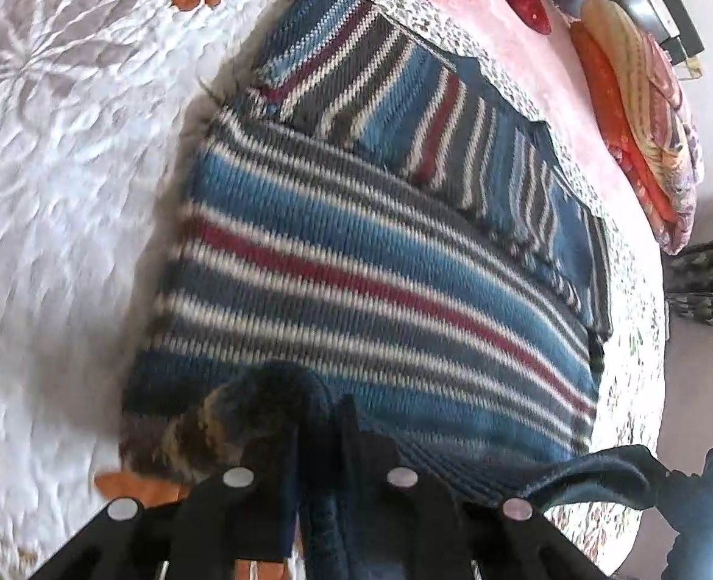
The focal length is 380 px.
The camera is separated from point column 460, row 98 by 308 millimetres.
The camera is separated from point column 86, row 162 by 151 millimetres.
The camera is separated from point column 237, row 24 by 215 millimetres.
